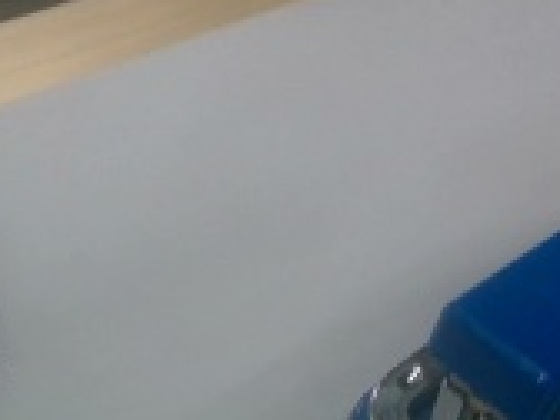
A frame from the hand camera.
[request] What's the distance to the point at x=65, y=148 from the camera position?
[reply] Its depth is about 25.3 cm.
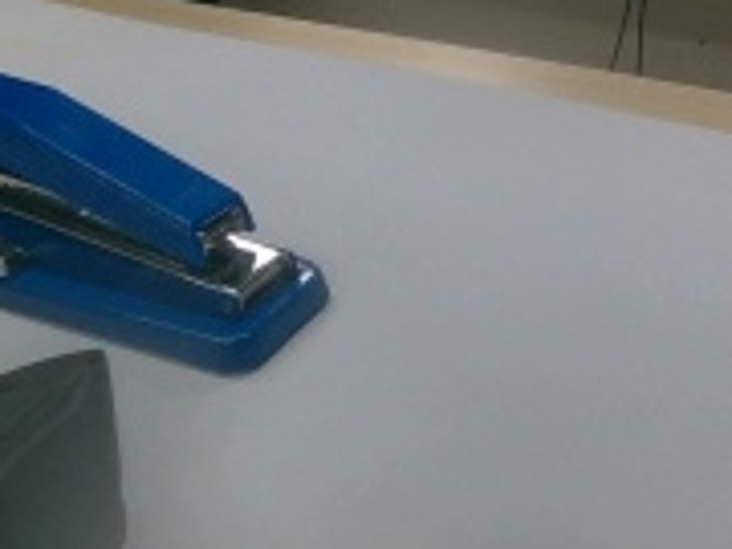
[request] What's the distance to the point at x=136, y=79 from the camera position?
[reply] Its depth is about 44.5 cm.
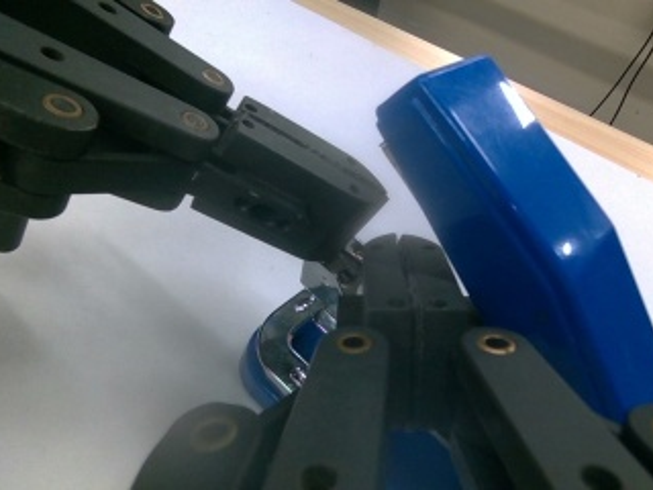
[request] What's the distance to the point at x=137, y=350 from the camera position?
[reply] Its depth is about 13.9 cm.
